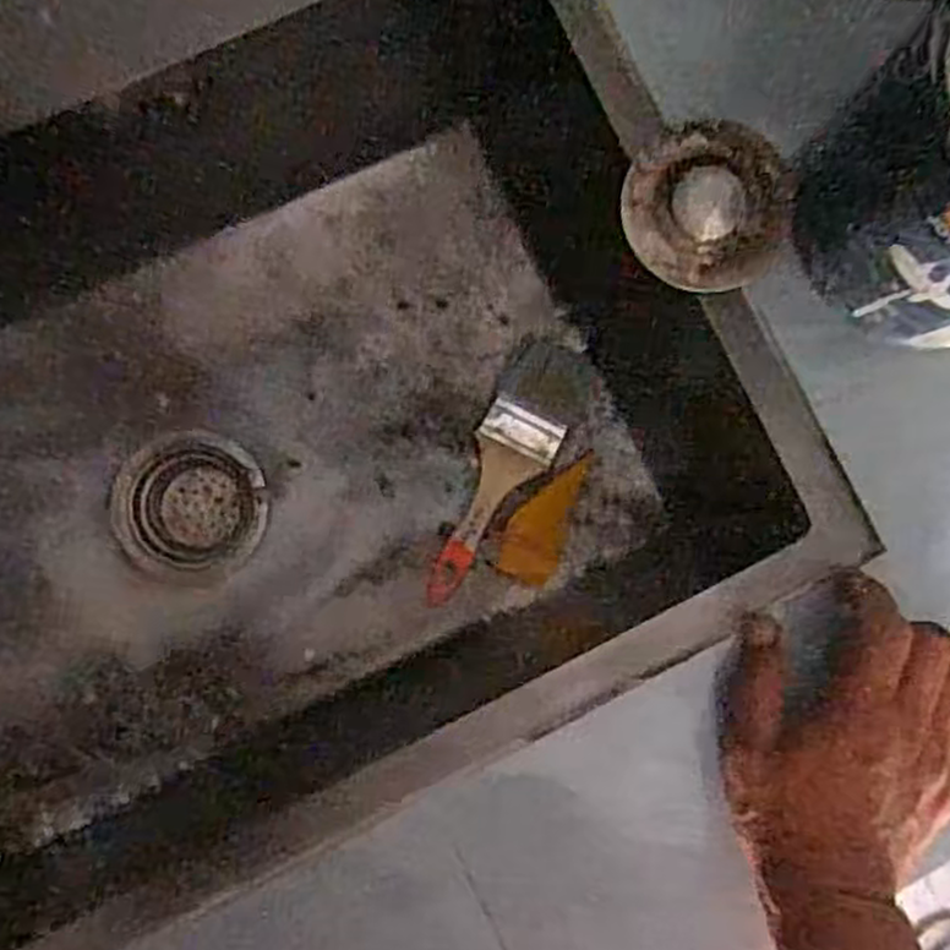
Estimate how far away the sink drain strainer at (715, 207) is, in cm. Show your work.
Edges: (705, 121), (705, 294)
Physical span ≈ 8.6 cm
Apparent span = 294 - 121 = 173 px
Focal length ≈ 940 px
Depth = focal length · physical span / apparent span = 940 · 8.6 / 173 = 46.7 cm
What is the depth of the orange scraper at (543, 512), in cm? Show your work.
Edges: (584, 455), (542, 585)
Physical span ≈ 9.7 cm
Apparent span = √((584 - 542)² + (585 - 455)²) = 137 px
Depth = focal length · physical span / apparent span = 940 · 9.7 / 137 = 66.6 cm
